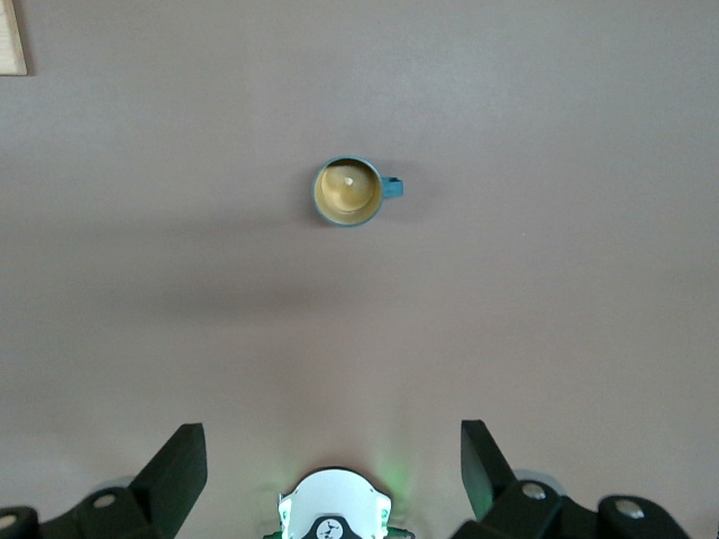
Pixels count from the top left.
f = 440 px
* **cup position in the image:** (349, 191)
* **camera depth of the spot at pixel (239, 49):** 21.1 inches.
